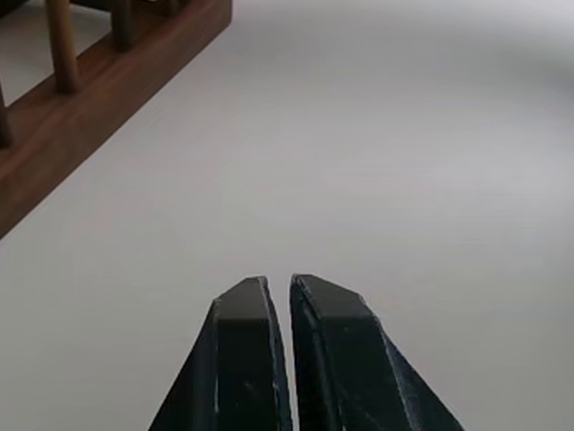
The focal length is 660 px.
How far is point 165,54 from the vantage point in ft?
0.87

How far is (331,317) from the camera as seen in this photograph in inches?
3.20

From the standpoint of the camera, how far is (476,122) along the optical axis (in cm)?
26.7

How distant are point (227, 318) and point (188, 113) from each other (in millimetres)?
182

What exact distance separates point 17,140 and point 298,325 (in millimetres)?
147

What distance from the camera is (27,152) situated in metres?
0.20

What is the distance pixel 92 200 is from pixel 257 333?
145 millimetres

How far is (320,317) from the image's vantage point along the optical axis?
81mm

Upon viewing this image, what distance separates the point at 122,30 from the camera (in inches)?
9.70

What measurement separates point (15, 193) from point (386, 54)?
0.18 meters

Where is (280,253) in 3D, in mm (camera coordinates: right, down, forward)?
(-2, 12, 197)

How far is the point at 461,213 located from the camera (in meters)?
0.22

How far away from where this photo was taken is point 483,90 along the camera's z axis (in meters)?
0.29

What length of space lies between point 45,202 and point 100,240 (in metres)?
0.03

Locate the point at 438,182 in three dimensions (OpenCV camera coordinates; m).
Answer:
(0.051, -0.011, 0.233)

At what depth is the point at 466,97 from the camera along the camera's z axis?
28.2 centimetres

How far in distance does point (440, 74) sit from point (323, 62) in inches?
1.99

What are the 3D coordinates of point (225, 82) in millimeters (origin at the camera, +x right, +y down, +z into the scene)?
(-26, -55, 274)
